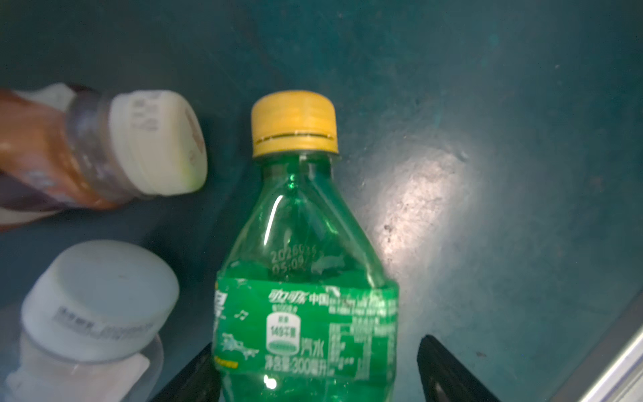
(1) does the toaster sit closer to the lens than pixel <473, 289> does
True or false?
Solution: Not in frame.
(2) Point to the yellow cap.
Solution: <294, 121>
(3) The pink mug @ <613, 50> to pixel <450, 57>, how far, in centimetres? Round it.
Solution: Pink mug not visible.
